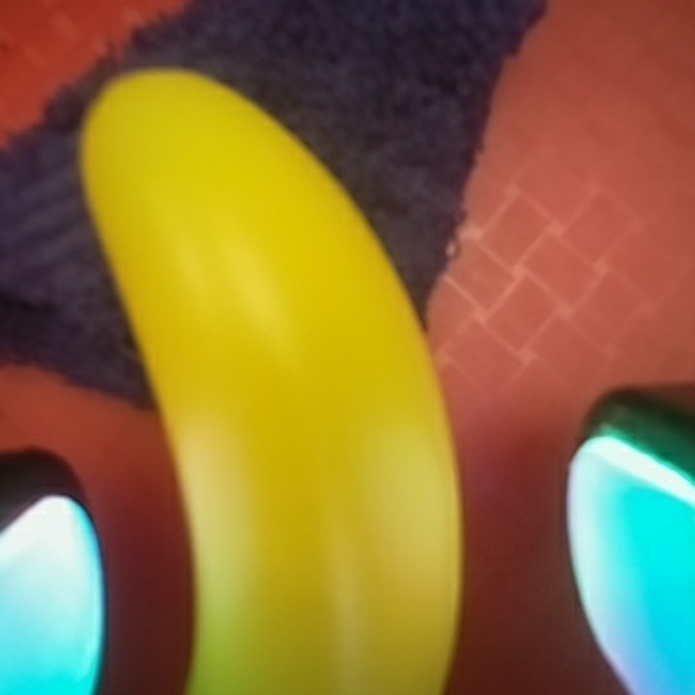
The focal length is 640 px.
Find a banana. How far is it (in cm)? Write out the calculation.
Position in the image: (286, 406)
Endpoints: (161, 417), (432, 366)
Size in the image = √((432 − 161)² + (417 − 366)²) = 276 px
Actual size ≈ 2.5 cm
Distance from the camera = focal length × actual size / size in the image = 640 × 2.5 / 276 = 5.8 cm
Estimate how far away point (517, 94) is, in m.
0.093
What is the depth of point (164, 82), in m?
0.063
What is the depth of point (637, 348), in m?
0.085
